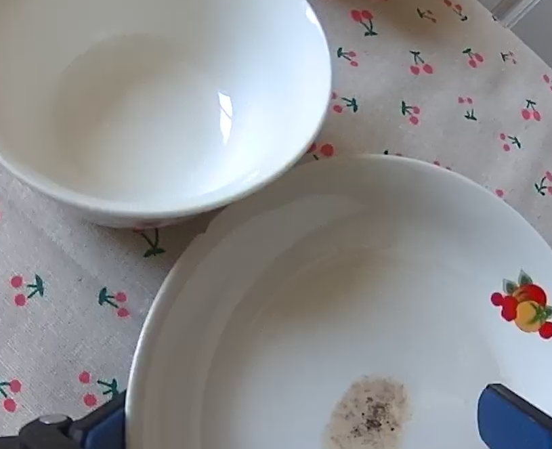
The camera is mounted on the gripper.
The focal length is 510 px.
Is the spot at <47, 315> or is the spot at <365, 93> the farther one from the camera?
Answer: spot at <365, 93>
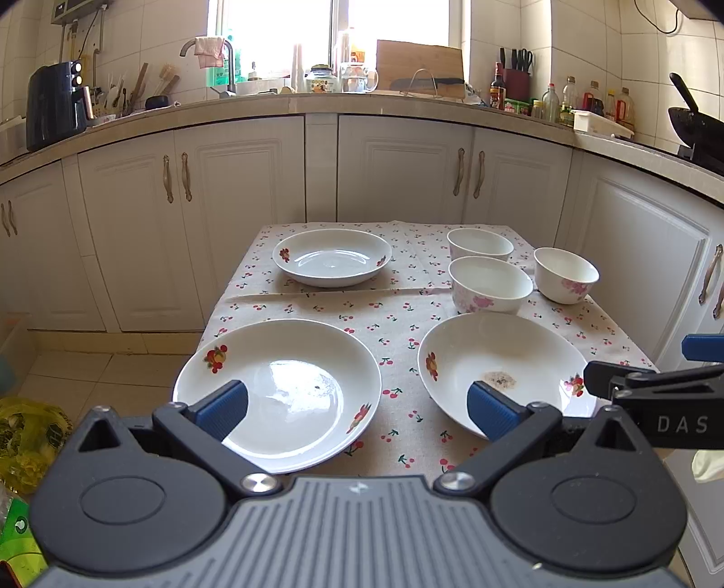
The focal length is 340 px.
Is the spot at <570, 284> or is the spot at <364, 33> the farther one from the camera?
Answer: spot at <364, 33>
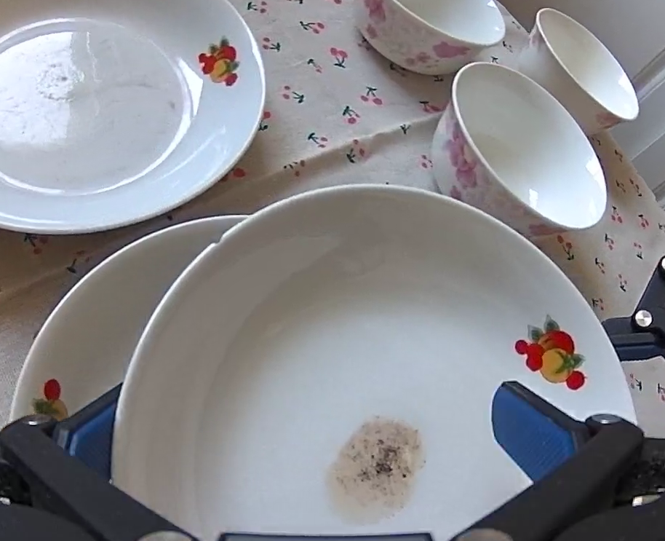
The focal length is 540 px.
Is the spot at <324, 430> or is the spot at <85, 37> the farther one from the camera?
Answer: spot at <85, 37>
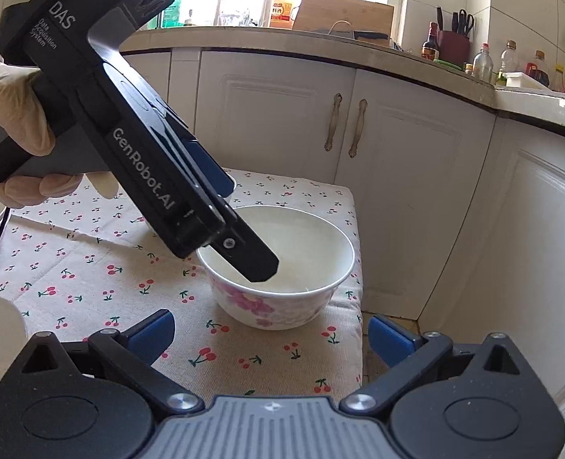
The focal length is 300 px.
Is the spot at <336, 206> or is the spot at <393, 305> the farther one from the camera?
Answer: spot at <393, 305>
